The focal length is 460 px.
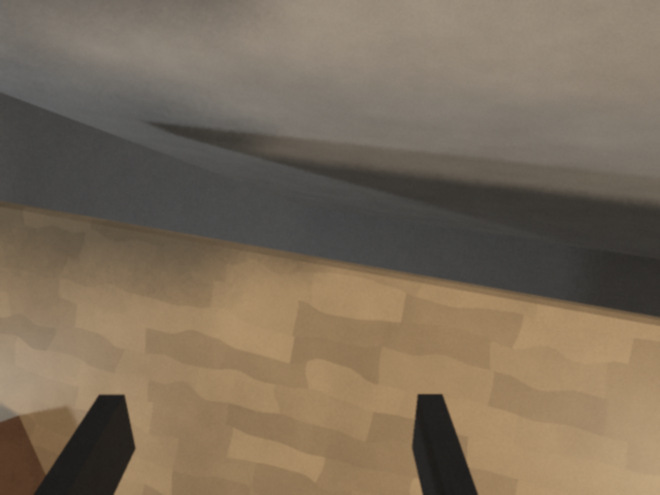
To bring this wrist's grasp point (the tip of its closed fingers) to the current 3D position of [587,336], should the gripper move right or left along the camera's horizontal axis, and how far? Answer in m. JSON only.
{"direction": "right", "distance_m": 0.107}

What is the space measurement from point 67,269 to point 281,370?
120 mm

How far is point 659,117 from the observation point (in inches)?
6.23

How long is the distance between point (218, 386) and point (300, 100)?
0.134m

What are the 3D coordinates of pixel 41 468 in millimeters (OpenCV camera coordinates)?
(-142, 109, 226)

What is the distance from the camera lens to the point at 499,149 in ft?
0.773

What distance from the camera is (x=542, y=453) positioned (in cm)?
17.1

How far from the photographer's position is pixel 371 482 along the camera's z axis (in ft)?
0.610

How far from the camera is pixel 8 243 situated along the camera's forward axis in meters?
0.236

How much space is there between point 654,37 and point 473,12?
0.043 meters

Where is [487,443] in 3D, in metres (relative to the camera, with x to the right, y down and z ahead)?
(0.060, 0.075, 0.176)

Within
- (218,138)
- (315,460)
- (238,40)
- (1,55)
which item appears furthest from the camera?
(218,138)

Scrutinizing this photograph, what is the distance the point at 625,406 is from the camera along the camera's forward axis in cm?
16.4

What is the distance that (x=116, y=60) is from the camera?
19.5 centimetres

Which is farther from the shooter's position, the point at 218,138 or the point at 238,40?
the point at 218,138

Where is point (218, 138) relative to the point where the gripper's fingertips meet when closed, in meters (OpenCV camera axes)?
(-0.071, -0.117, 0.240)

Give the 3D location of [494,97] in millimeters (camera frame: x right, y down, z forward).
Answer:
(59, -54, 165)

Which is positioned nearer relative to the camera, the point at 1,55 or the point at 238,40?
the point at 238,40

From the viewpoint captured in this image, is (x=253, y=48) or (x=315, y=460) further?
(x=315, y=460)

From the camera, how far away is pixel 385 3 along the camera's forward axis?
0.115 m

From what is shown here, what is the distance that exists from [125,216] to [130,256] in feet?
2.974

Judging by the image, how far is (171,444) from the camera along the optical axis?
209 mm

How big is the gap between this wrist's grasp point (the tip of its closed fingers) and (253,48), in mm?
121

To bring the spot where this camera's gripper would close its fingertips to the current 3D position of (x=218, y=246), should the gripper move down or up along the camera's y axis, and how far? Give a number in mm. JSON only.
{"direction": "up", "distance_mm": 37}

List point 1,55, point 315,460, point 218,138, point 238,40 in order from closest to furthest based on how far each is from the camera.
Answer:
point 238,40 < point 315,460 < point 1,55 < point 218,138

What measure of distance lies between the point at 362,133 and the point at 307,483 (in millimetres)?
174
